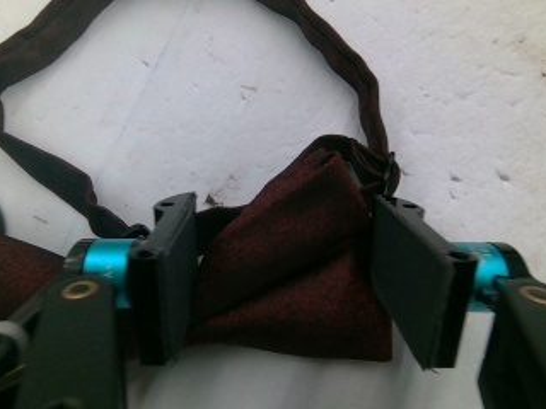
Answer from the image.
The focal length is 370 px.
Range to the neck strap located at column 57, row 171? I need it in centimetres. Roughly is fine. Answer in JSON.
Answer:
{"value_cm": 12}
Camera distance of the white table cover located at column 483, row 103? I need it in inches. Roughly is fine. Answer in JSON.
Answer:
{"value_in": 5}
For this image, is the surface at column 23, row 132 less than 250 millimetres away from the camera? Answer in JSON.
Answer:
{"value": true}
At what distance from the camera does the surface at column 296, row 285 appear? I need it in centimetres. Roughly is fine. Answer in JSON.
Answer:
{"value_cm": 9}
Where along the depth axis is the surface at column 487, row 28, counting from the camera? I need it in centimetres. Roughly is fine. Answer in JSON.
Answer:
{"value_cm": 13}
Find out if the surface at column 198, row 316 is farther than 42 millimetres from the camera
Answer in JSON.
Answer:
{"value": true}
